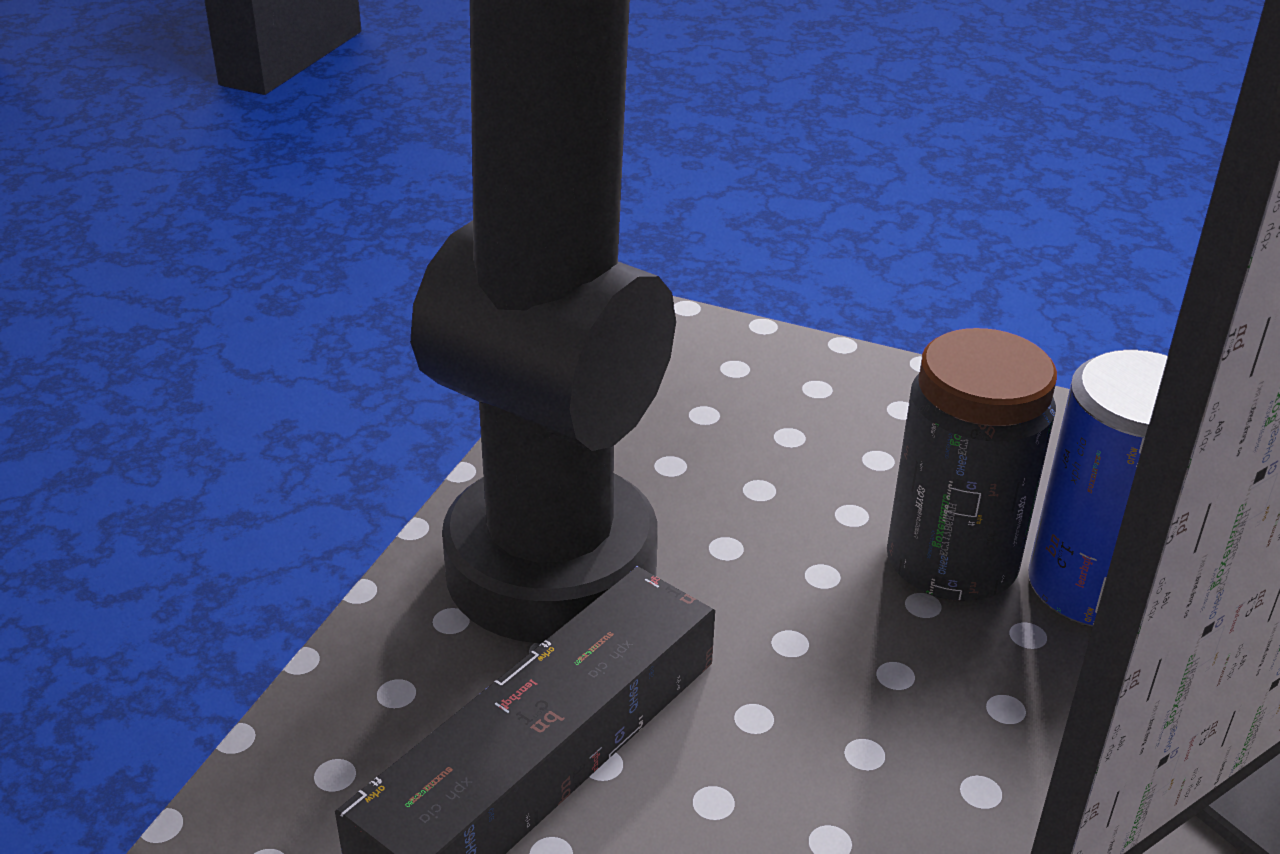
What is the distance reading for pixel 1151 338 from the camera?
2156 mm

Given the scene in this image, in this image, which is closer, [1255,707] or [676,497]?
[1255,707]

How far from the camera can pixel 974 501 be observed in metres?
0.680

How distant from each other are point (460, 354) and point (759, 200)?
190.1cm

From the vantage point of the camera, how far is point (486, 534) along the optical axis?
2.317 feet

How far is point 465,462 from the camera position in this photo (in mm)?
807

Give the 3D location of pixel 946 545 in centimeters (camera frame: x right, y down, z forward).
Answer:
(14.5, 5.6, 69.9)

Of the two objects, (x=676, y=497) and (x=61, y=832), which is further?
(x=61, y=832)

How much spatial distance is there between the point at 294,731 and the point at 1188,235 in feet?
6.845

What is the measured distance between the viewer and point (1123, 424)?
64.1 centimetres

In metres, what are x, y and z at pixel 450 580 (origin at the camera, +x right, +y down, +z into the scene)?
(-0.091, 0.073, 0.708)

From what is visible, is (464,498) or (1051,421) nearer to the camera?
(1051,421)

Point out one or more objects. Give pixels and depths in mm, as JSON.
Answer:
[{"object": "jar", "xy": [971, 463], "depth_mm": 668}]

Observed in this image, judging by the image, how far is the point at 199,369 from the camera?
80.98 inches

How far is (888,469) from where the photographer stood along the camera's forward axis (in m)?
0.807

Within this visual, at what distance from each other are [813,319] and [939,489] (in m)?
1.516

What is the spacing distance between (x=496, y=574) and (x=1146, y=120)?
93.94 inches

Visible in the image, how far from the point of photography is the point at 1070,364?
209.9cm
